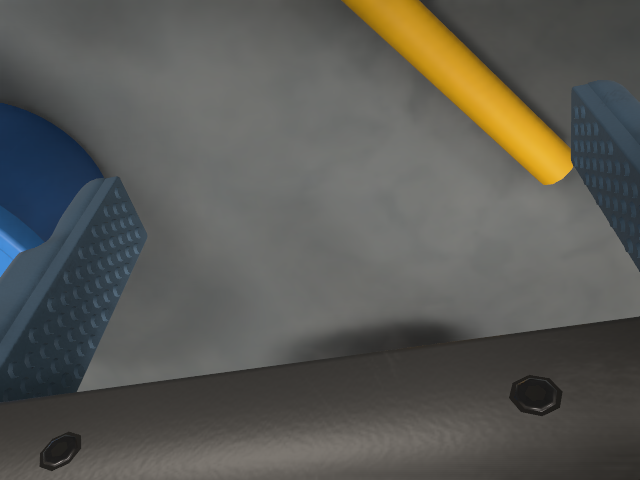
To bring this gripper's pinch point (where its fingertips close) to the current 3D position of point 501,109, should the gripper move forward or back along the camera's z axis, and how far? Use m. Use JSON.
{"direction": "forward", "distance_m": 0.051}

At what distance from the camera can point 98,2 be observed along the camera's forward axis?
0.202 m

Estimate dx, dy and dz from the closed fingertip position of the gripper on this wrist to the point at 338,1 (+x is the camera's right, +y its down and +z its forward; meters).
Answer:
(0.001, -0.060, 0.047)

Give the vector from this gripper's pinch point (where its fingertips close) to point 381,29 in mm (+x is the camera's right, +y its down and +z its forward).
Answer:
(14, -48, 38)

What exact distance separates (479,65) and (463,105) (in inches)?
0.54

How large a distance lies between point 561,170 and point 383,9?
86 mm

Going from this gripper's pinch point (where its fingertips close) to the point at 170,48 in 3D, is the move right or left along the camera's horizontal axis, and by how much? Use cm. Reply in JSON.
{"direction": "left", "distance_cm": 5.7}

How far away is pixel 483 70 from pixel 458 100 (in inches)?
0.48

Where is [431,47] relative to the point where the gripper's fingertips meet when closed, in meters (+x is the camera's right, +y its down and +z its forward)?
(0.030, -0.043, 0.039)

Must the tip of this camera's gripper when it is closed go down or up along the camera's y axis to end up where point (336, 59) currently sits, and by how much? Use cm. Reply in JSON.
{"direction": "up", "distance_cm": 4.5}

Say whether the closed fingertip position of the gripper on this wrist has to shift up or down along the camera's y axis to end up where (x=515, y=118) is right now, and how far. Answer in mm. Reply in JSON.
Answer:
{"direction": "up", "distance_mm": 23}

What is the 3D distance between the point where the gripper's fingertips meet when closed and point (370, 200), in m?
0.093

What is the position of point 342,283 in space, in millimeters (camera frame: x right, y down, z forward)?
(10, 19, 270)

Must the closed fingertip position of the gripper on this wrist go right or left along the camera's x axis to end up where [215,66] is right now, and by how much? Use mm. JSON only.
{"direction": "left", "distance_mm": 42}

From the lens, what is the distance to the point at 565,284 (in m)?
0.265

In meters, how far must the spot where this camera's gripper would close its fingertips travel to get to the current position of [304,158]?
0.084

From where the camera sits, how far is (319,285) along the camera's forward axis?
271mm

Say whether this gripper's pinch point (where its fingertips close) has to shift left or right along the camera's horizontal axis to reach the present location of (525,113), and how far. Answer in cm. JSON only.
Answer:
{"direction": "right", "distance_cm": 6.5}

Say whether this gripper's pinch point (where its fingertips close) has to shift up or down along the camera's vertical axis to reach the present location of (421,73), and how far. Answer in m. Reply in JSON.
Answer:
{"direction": "up", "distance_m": 0.038}

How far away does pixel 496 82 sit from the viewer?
0.201m
